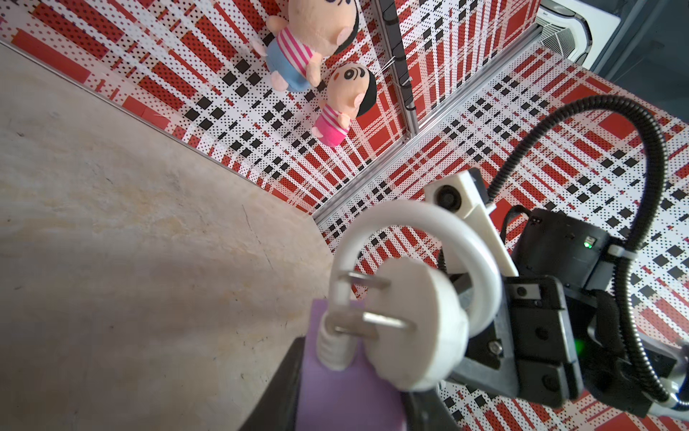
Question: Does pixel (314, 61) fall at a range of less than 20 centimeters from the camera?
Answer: no

